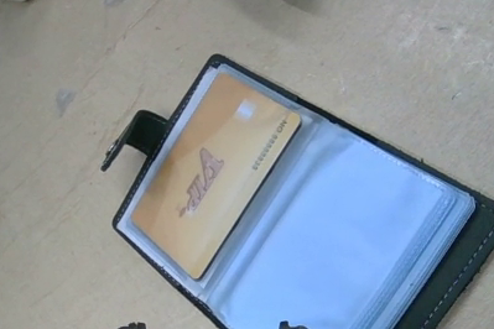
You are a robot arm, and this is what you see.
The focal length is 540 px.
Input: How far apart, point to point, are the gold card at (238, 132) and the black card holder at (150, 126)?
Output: ~5.3 cm
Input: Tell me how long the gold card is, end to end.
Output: ~8.6 cm
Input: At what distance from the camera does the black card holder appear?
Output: ~27.5 cm
